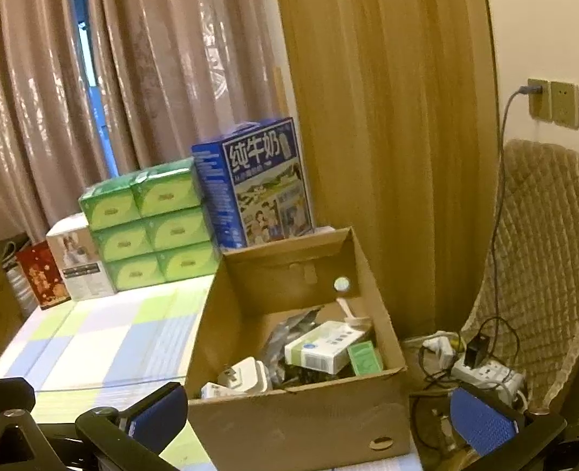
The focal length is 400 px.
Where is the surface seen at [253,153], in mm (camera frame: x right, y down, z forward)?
(-73, -167, 815)

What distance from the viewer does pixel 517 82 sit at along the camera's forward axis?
786 millimetres

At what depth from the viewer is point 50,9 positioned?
1.391 m

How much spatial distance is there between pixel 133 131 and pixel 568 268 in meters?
1.642

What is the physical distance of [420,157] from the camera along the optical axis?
93.7 centimetres

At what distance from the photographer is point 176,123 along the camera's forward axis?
1658 millimetres

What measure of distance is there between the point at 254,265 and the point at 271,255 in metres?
0.032

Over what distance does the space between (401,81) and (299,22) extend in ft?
0.875

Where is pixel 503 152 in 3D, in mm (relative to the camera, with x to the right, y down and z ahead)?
(481, -204, 821)

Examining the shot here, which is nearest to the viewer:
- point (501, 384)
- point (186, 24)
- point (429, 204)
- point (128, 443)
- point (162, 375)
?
point (128, 443)

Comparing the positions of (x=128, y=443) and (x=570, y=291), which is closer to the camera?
(x=128, y=443)

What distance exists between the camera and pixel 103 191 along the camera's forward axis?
31.20 inches

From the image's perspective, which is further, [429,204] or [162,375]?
[429,204]

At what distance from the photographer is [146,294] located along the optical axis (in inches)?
33.58

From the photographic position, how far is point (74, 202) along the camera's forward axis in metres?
1.765

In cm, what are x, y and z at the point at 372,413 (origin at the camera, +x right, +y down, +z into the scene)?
(7.6, 16.4, 34.5)

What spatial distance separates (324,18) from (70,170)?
1.426 m

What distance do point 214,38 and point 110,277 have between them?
1117mm

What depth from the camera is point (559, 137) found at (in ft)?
2.230

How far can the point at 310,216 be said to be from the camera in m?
0.981

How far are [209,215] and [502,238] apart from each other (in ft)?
2.190

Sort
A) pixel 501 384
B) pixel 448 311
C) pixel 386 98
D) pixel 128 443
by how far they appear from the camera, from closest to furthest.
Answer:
pixel 128 443, pixel 501 384, pixel 386 98, pixel 448 311

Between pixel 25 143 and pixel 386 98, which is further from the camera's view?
pixel 25 143
